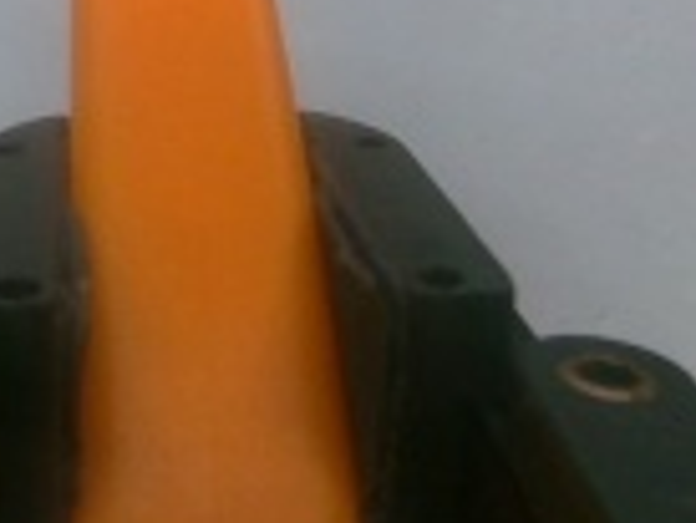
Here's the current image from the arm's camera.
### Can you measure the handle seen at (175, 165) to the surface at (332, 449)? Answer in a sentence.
The actual distance between the handle seen at (175, 165) and the surface at (332, 449) is close to 2.4 cm.

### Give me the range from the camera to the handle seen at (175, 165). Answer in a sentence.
The range from the camera to the handle seen at (175, 165) is 8.6 cm.

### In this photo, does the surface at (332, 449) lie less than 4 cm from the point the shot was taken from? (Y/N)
N

